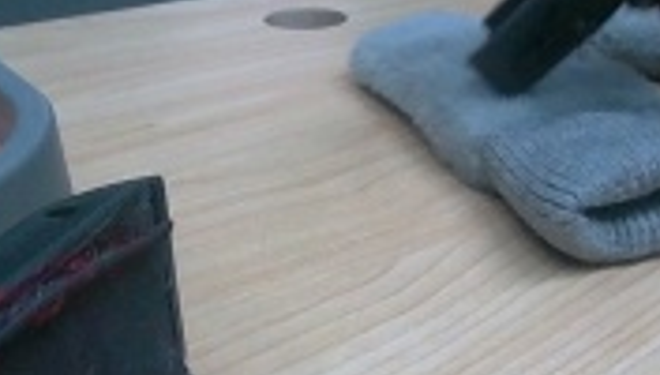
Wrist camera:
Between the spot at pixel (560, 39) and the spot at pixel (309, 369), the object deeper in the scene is the spot at pixel (560, 39).
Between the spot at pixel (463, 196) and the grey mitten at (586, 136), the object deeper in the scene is the spot at pixel (463, 196).
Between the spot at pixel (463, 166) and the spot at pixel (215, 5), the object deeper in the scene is the spot at pixel (215, 5).
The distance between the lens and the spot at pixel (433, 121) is 31 centimeters.
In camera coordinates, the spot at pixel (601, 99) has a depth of 29 centimeters.
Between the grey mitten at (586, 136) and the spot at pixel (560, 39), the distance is 4 centimeters.
